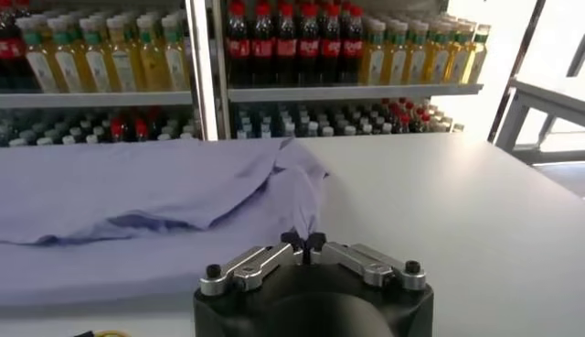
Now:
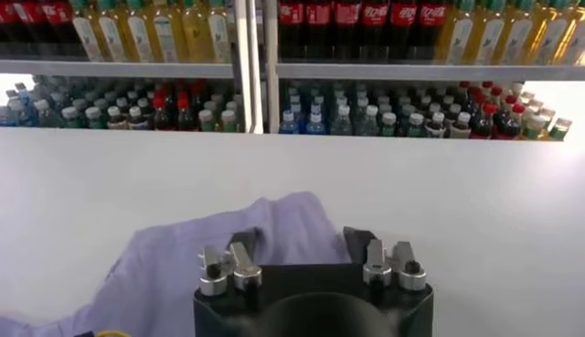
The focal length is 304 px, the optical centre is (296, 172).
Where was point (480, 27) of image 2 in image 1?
[389, 56]
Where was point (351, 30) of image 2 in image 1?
[290, 61]
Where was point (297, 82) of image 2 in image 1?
[246, 107]
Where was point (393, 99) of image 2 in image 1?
[330, 116]
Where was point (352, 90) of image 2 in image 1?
[295, 110]
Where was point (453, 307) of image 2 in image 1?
[373, 220]
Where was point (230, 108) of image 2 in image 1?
[187, 131]
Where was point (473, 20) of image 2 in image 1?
[383, 51]
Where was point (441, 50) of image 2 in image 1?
[363, 75]
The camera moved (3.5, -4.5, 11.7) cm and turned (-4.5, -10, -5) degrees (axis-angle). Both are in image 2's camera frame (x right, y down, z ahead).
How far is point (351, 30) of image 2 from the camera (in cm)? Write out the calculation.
Match in image 1: (290, 61)
Lens distortion: small
Corrected for the turn = (290, 61) rotated by (4.5, 10, 5) degrees = (355, 33)
Parallax in x = 355 - 351 = 4 px, too small to triangulate
Depth by eye ~ 77.5 cm
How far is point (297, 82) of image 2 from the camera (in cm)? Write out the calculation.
Match in image 1: (246, 107)
Lens distortion: small
Corrected for the turn = (246, 107) rotated by (4.5, 10, 5) degrees = (306, 81)
Parallax in x = 306 - 297 = 9 px, too small to triangulate
Depth by eye ~ 106.4 cm
